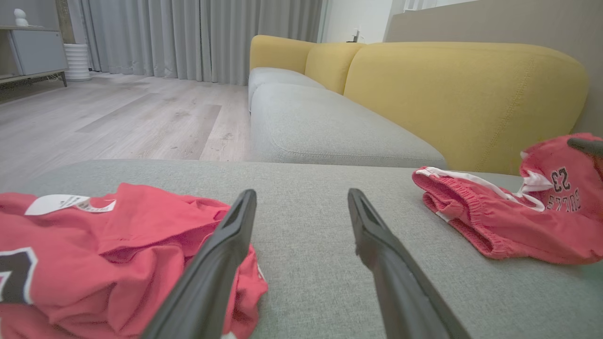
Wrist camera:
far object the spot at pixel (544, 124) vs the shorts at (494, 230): spot at pixel (544, 124)
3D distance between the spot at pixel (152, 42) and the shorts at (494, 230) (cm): 373.4
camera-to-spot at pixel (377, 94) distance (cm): 116.4
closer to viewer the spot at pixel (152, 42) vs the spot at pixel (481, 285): spot at pixel (481, 285)
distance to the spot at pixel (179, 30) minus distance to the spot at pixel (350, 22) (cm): 57.8
